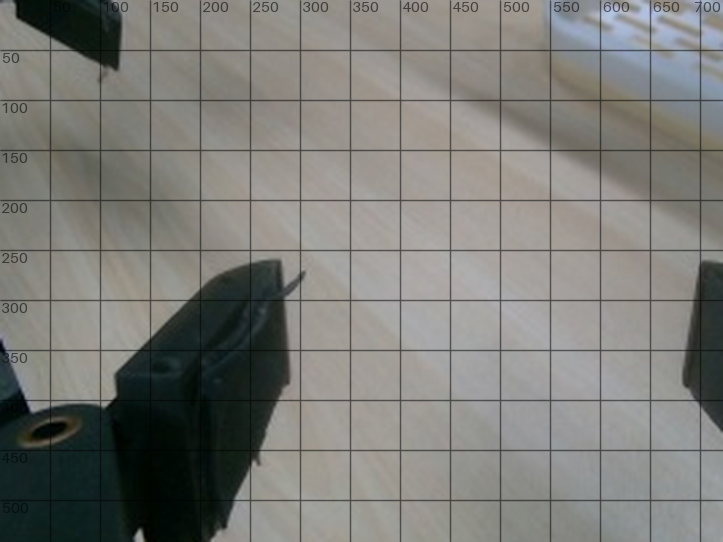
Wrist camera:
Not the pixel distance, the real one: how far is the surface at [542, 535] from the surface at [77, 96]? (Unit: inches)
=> 13.0in
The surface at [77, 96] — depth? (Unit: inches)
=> 13.7in
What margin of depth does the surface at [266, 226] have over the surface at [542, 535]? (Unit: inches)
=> 3.7in
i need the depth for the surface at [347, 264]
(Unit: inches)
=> 8.7in
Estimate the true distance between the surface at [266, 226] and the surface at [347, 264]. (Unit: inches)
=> 1.7in
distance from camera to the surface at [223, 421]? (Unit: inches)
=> 2.9in
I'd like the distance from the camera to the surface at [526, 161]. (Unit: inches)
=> 8.9in
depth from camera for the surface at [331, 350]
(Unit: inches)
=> 7.9in
